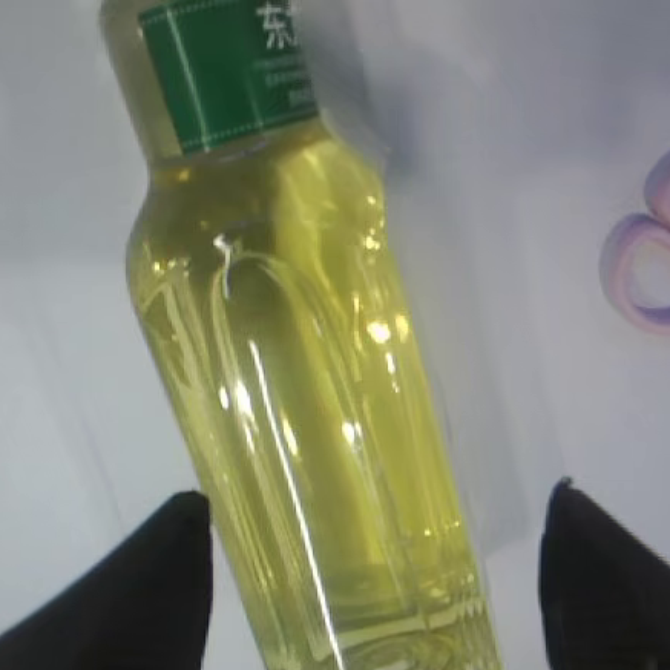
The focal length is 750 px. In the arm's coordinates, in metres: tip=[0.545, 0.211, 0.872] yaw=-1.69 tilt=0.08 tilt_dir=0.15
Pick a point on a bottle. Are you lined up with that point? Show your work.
Bottle: at (310, 462)
Going straight down, the gripper lands at: (380, 408)
Offset right in the image ≈ -0.016 m
Offset up in the image ≈ -0.010 m
Image right, in the arm's axes = (cos(yaw), sin(yaw)) = (cos(-1.69), sin(-1.69)) = (-0.119, -0.993)
Image up, in the arm's axes = (-sin(yaw), cos(yaw)) = (0.993, -0.119)
Move = offset right × image right + offset up × image up = -0.016 × (-0.119, -0.993) + (-0.010) × (0.993, -0.119) = (-0.008, 0.017) m
Goal = tip + move = (0.545, 0.211) + (-0.008, 0.017) = (0.537, 0.228) m
Length of the move = √((-0.008)² + 0.017²) = 0.019 m
Lined up (within 0.02 m)? 0.019 < 0.02, so yes
